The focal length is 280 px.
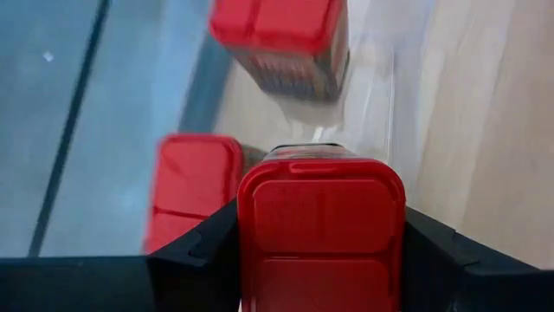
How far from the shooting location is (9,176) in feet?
0.957

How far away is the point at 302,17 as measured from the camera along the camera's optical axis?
13.1cm

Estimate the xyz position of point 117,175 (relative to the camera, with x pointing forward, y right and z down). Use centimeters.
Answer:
(25.4, -14.8, 1.5)

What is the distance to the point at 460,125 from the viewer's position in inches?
7.31

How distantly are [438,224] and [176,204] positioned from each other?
4.38 inches

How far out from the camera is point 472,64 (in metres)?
0.188

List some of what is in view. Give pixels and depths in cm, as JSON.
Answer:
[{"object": "red block", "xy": [320, 234], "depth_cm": 7.5}]

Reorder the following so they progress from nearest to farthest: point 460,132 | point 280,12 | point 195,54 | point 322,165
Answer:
1. point 322,165
2. point 280,12
3. point 460,132
4. point 195,54

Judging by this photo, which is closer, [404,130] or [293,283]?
[293,283]

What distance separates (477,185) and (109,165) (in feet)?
0.970

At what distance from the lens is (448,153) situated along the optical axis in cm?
18.5

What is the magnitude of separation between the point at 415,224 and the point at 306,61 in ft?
0.341

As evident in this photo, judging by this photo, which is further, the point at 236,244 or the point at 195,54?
the point at 195,54

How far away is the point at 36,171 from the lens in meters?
0.283

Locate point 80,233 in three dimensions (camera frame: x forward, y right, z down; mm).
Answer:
(259, -185, 69)

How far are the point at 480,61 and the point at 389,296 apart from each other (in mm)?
185

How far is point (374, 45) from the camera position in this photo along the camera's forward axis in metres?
0.205

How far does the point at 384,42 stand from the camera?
20.4 cm
